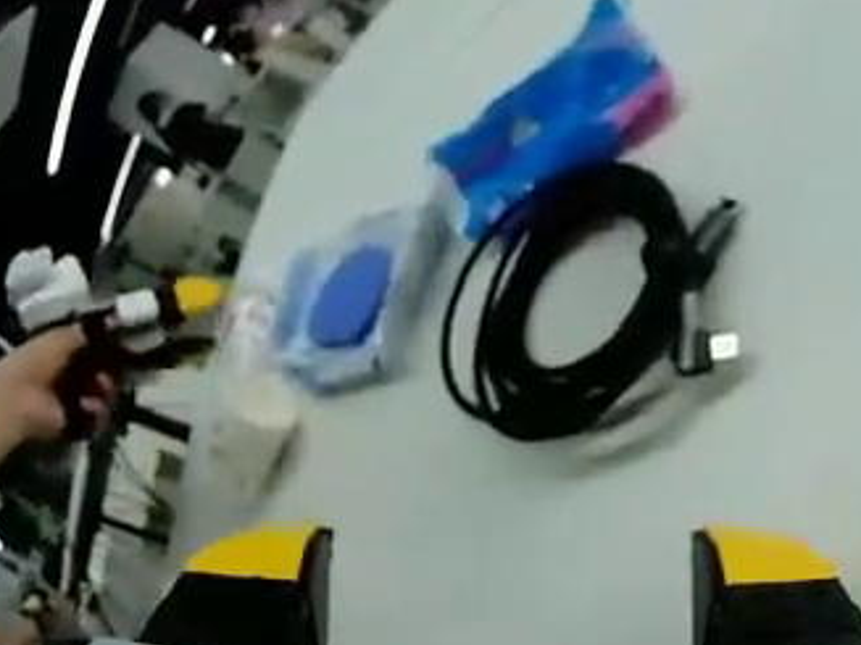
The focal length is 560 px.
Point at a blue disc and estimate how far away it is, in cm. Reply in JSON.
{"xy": [351, 293], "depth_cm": 37.1}
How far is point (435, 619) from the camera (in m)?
0.188
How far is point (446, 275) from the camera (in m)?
0.305
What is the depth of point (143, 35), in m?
4.301
